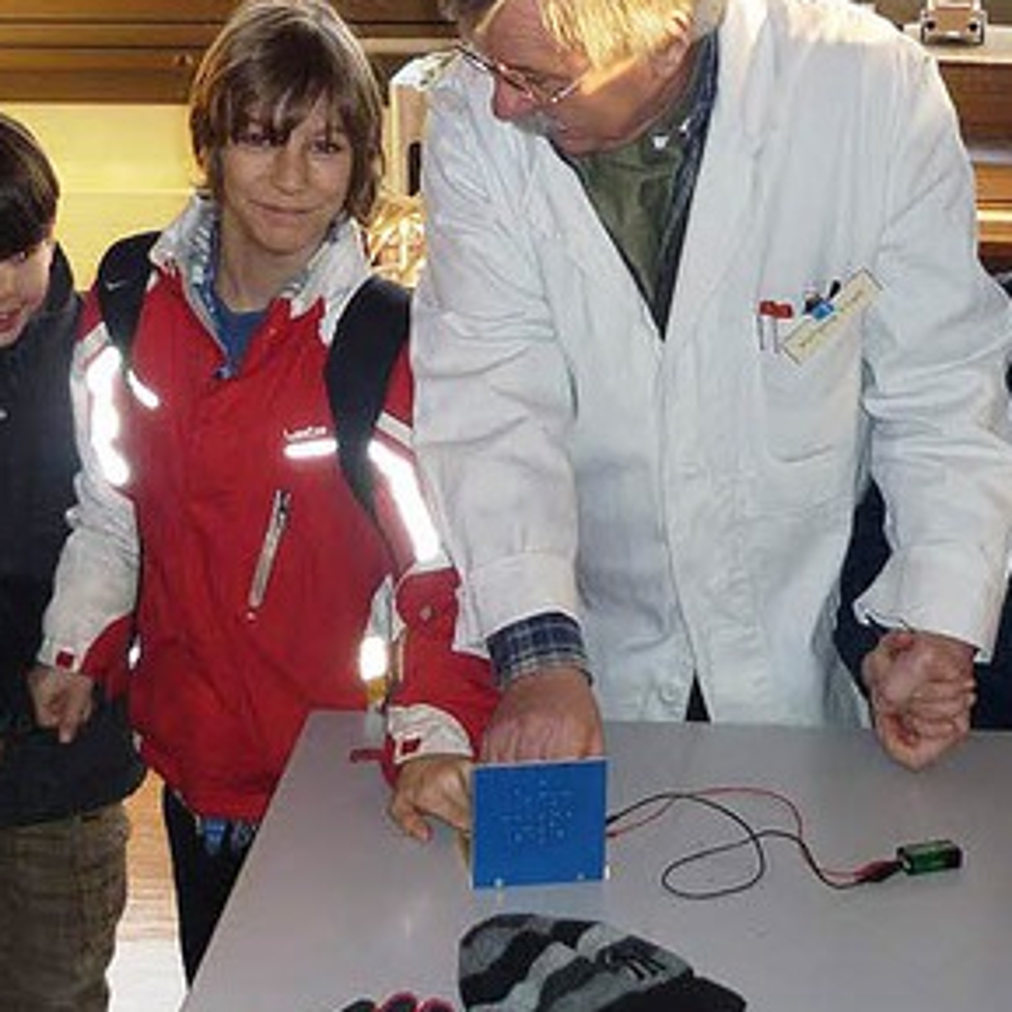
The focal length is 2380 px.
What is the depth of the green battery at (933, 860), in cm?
177.6
